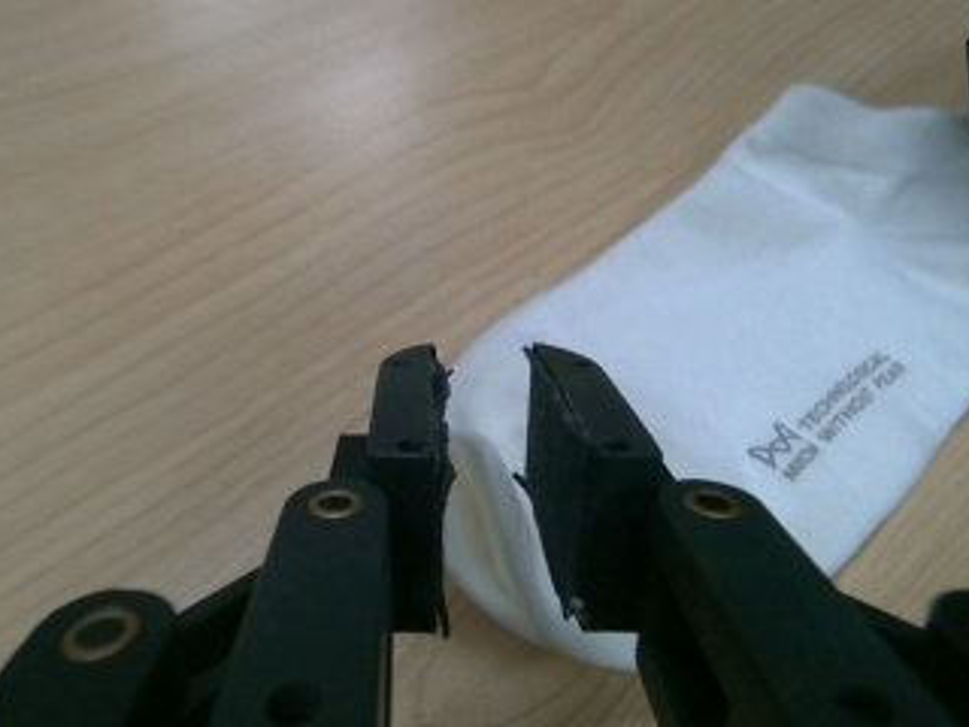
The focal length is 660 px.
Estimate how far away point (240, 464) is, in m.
0.145
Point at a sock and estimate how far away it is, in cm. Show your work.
Pixel: (803, 316)
Edge pixels: (641, 228), (877, 524)
Size in pixels = √((877 - 641)² + (524 - 228)²) = 379 px
Real size ≈ 9.0 cm
Depth = focal length × real size / size in pixels = 660 × 9.0 / 379 = 15.7 cm
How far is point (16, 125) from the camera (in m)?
0.209
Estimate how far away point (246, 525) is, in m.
0.138
